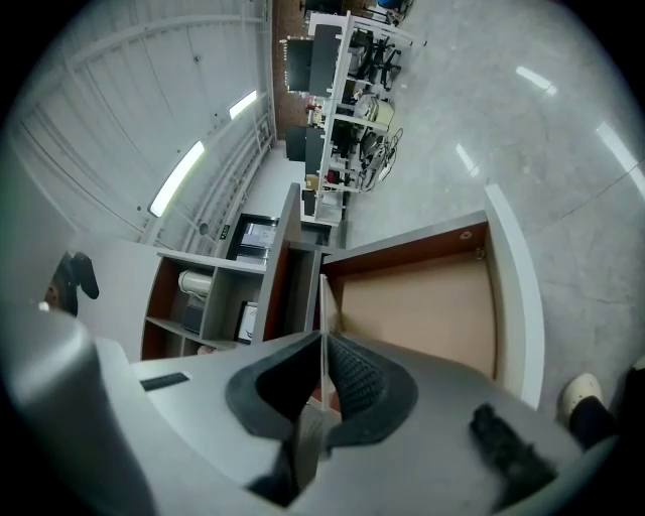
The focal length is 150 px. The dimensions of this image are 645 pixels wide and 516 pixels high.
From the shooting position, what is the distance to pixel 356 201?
2.768m

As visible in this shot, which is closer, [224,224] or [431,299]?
[431,299]

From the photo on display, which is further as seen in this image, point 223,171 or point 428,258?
point 223,171

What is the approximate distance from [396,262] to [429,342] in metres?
0.100

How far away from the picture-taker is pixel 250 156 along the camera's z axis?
11.465 feet

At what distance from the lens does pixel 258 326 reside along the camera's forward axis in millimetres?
131

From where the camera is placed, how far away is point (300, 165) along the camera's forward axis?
4.097 meters

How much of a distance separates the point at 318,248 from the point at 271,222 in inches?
146.11

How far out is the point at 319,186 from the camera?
2549 millimetres

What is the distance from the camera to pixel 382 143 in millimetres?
1526

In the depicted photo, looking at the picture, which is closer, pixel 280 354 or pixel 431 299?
pixel 280 354

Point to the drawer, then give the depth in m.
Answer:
[423,303], 0.152 m

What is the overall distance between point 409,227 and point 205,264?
121.2 cm

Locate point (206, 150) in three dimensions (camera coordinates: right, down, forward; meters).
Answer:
(-2.065, -1.840, 1.882)

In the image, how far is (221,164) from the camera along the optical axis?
251.2 centimetres

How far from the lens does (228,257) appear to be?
3189 mm

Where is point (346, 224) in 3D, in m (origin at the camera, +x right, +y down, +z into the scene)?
(0.449, -0.753, 3.368)

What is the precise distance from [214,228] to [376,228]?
3.217m
